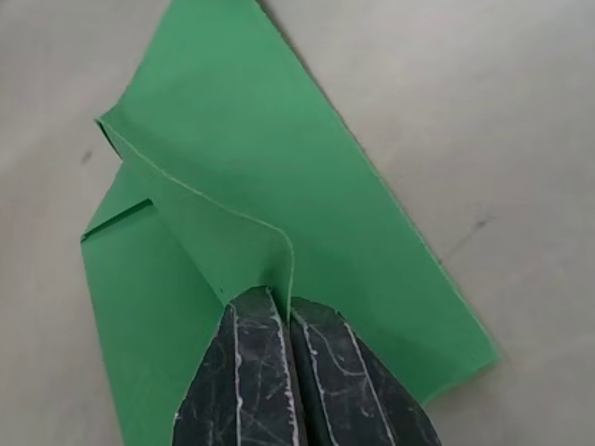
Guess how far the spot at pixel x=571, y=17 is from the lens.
About 10.7cm

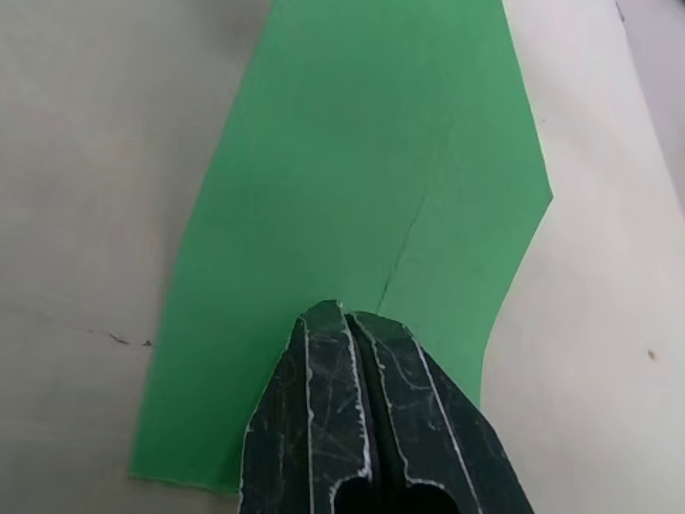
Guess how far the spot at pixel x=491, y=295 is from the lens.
About 12.9cm

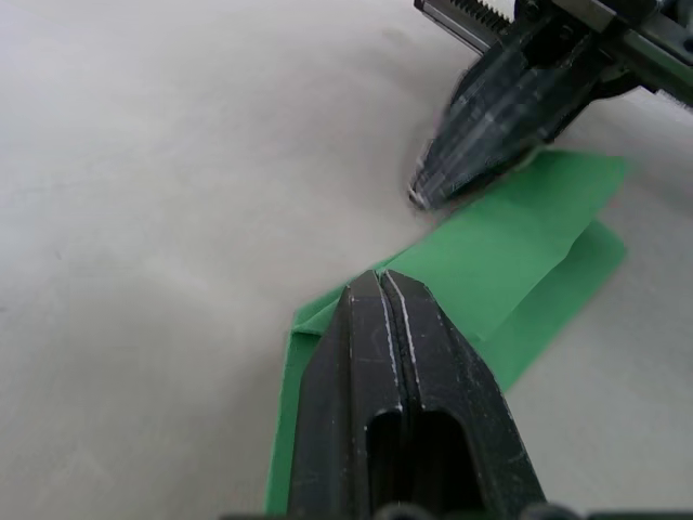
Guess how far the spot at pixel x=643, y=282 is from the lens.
About 12.8cm

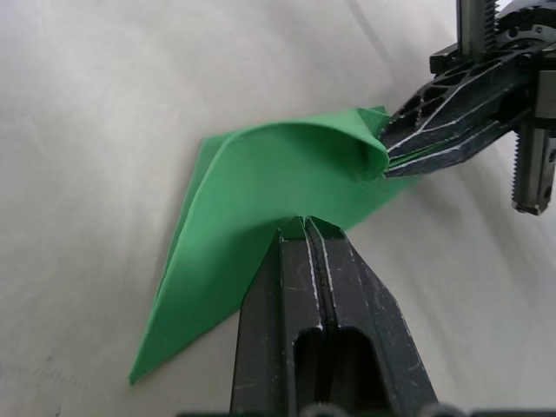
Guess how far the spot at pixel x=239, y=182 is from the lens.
About 9.6cm

